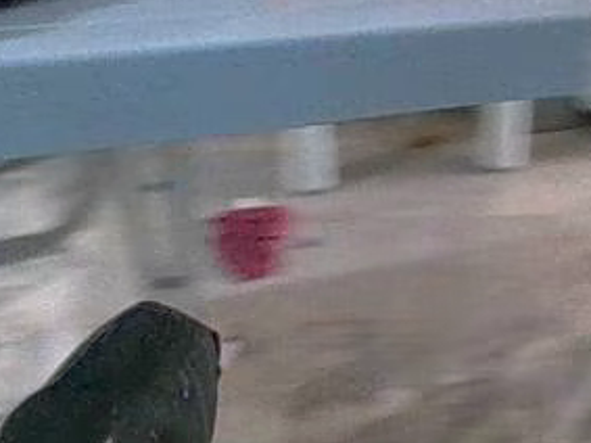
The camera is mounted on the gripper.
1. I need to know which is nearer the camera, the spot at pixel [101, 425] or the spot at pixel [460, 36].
spot at pixel [101, 425]
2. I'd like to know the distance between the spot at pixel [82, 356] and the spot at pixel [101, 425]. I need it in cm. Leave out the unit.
1.6
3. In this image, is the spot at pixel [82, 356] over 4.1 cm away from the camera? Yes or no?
Yes
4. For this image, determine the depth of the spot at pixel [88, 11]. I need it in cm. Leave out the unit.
42.4
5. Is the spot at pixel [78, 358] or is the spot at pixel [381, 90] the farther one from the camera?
spot at pixel [381, 90]
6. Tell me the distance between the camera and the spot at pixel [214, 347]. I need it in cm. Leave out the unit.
10.5
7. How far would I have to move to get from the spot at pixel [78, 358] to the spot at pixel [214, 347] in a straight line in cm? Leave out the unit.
2.1
